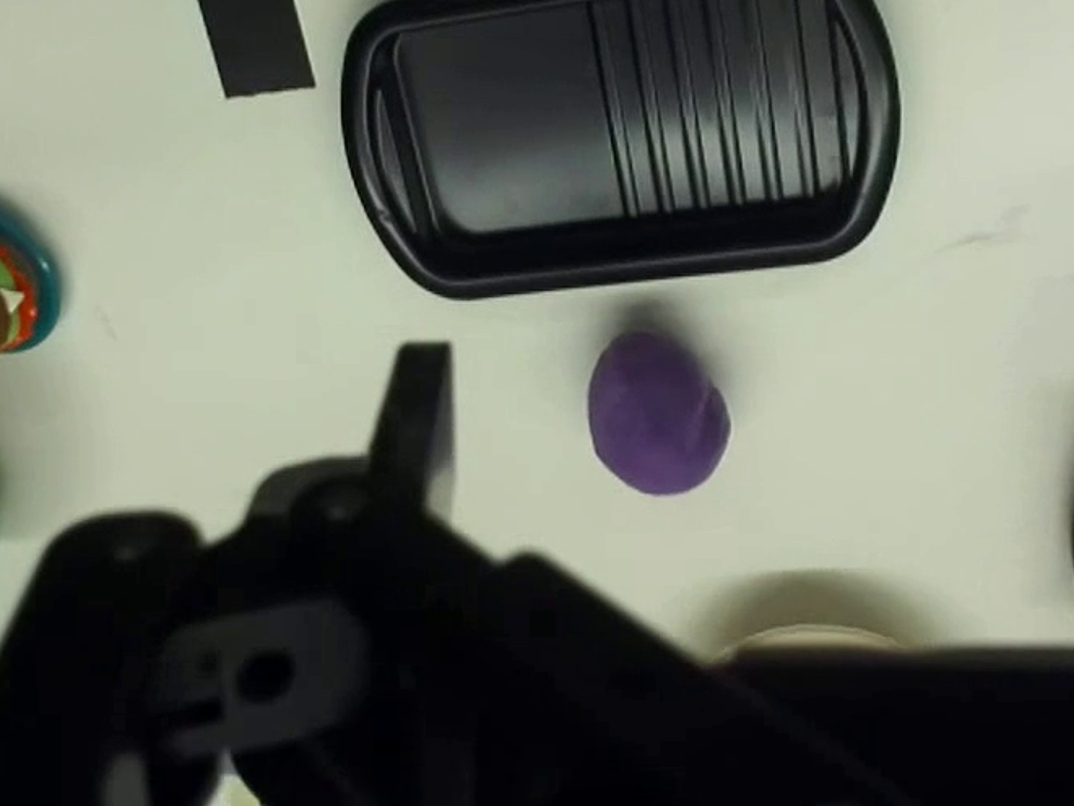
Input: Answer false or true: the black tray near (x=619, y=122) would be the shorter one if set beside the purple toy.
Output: false
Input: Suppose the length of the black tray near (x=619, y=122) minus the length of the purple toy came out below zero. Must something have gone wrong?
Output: yes
